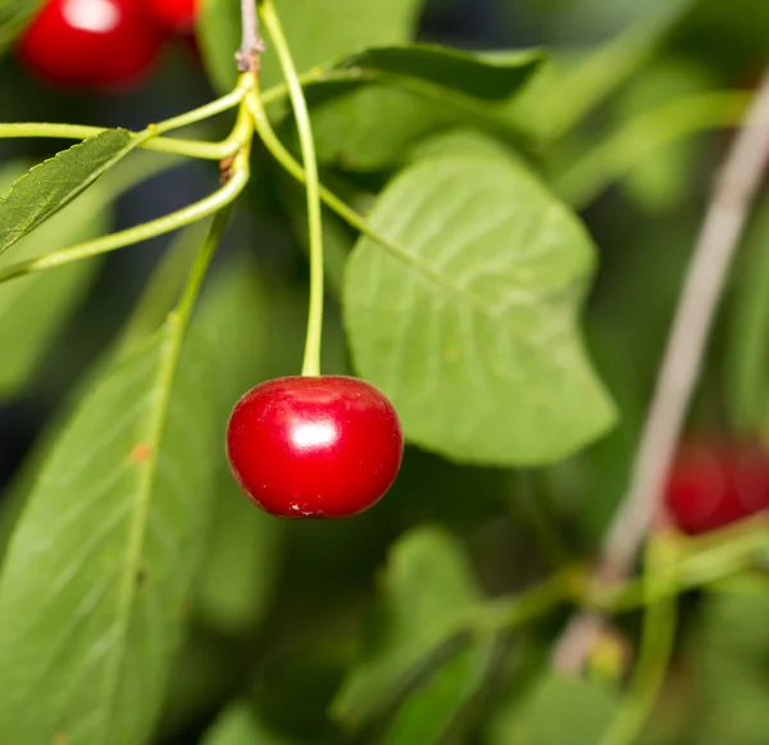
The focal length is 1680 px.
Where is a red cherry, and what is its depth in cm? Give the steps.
Position in the image: (314, 445)
Endpoints: (227, 445), (403, 446)
Apparent size = sqrt((403 - 227)^2 + (446 - 445)^2) = 176 px
True size: about 2.0 cm
Depth = focal length * true size / apparent size = 1680 * 2.0 / 176 = 19.1 cm
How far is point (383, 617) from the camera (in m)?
0.28
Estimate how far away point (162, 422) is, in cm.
24.4
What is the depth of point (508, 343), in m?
0.23
